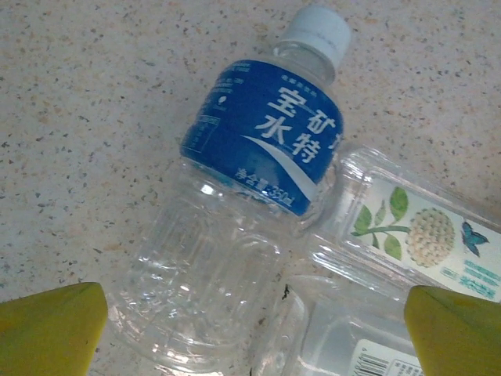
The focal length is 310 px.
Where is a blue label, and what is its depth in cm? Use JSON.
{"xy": [250, 157], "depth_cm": 11.1}
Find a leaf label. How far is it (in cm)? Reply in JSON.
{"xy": [415, 236], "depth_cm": 12.6}
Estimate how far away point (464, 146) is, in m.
0.19
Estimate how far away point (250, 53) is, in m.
0.17
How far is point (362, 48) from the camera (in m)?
0.18
